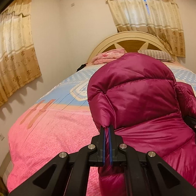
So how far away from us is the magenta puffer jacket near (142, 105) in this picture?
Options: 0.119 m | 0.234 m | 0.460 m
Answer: 0.119 m
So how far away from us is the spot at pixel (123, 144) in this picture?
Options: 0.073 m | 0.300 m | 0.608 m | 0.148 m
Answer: 0.073 m
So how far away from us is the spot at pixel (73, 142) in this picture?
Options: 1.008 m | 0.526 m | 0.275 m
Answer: 0.275 m
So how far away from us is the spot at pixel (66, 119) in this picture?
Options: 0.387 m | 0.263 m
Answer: 0.387 m
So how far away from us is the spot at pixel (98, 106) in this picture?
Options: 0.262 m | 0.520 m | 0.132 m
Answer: 0.132 m
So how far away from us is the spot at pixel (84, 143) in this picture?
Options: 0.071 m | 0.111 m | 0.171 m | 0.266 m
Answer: 0.266 m
